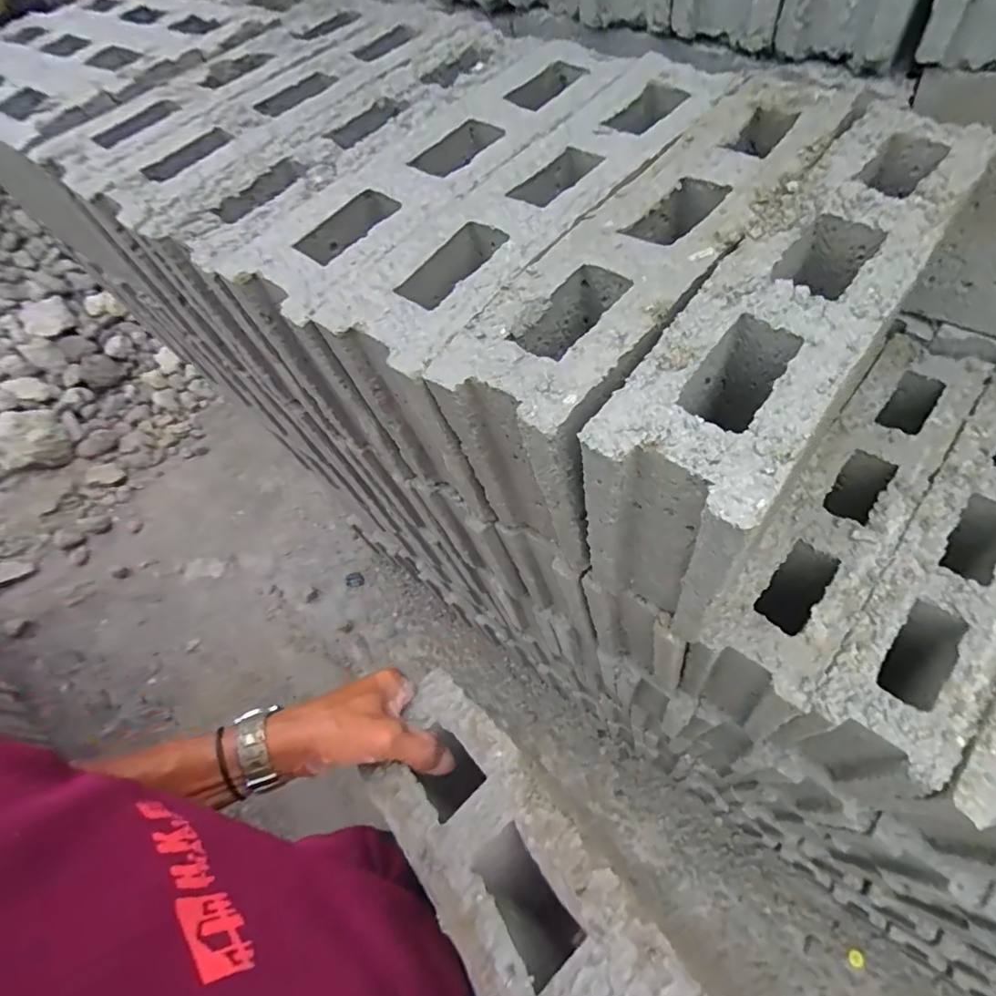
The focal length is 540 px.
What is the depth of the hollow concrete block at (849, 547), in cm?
54.8
